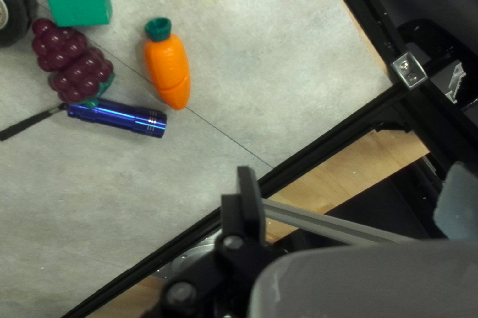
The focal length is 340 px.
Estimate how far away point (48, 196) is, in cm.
40.4
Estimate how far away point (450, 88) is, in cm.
32.5
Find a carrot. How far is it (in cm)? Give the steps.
Location: (169, 66)
Edge pixels: (146, 69), (187, 59)
Apparent span = √((187 − 146)² + (69 − 59)²) = 42 px
True span ≈ 3.4 cm
Depth = focal length × true span / apparent span = 340 × 3.4 / 42 = 27.5 cm
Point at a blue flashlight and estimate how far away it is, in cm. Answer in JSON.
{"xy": [118, 117], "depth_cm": 31.1}
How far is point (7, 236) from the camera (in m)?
0.45
